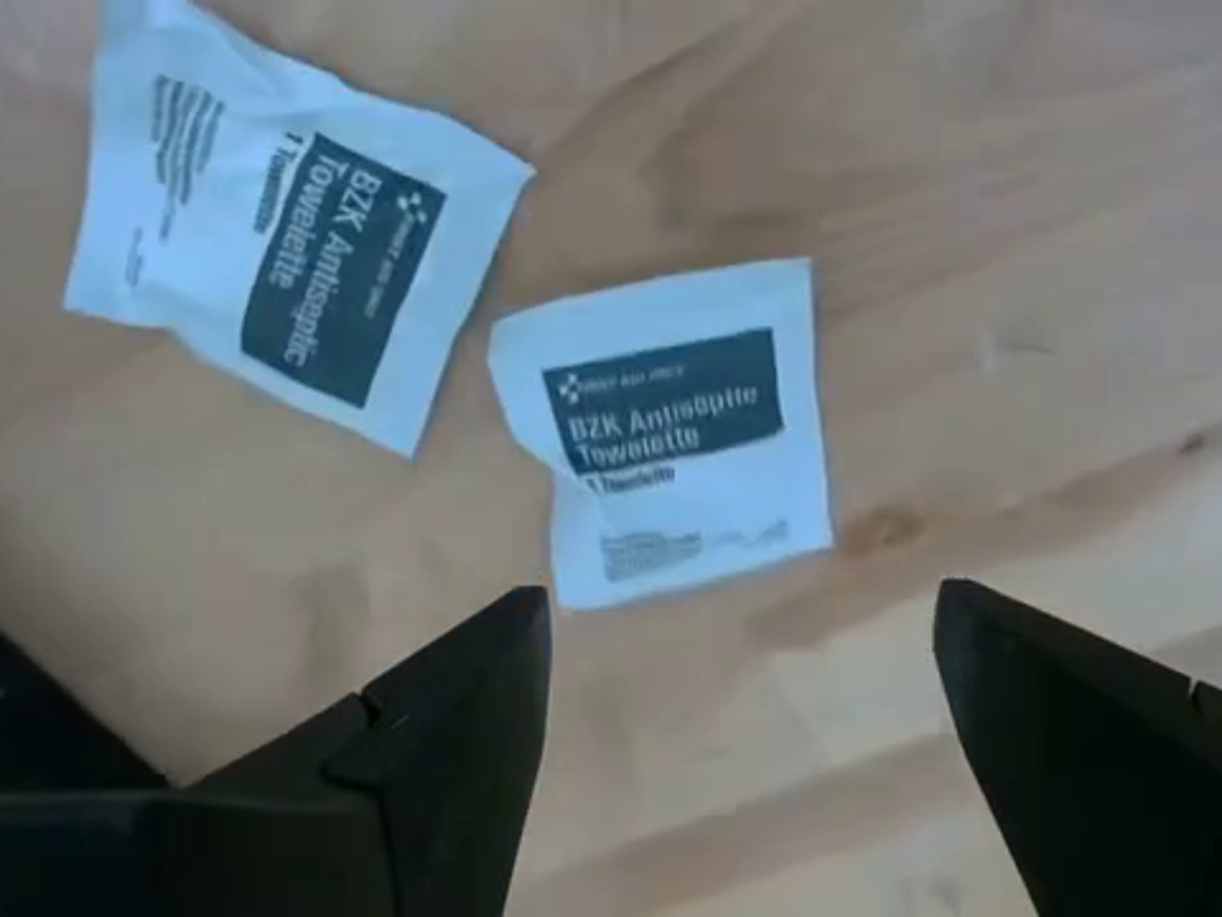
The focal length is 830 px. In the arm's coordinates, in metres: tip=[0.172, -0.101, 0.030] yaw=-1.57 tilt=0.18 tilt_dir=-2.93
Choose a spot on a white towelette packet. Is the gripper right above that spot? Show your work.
White towelette packet: at (668, 431)
Where the gripper would land: (713, 473)
Error right in the image ≈ -0.007 m
Error up in the image ≈ 0.008 m
Image right, in the arm's axes = (cos(yaw), sin(yaw)) = (cos(-1.57), sin(-1.57)) = (0.001, -1.000)
Image up, in the arm's axes = (-sin(yaw), cos(yaw)) = (1.000, 0.001)
Move = error right × image right + error up × image up = -0.007 × (0.001, -1.000) + 0.008 × (1.000, 0.001) = (0.008, 0.007) m
New position = tip + move = (0.172, -0.101) + (0.008, 0.007) = (0.180, -0.094) m
Length of the move = √(0.008² + 0.007²) = 0.011 m
Lined up (within 0.02 m)? 0.011 < 0.02, so yes
